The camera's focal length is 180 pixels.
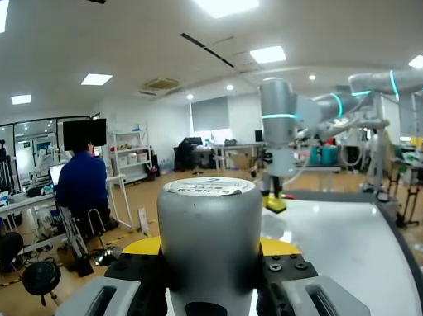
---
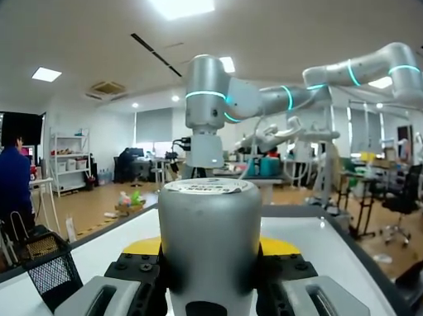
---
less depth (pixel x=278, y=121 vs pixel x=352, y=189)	pixel x=352, y=189
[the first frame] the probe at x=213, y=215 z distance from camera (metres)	0.07
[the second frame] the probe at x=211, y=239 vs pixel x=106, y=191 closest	probe at x=211, y=239
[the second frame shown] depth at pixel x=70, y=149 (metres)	3.57
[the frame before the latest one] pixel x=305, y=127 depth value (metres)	0.49
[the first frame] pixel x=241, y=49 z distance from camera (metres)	2.70
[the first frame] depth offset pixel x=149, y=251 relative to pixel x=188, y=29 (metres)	-1.90
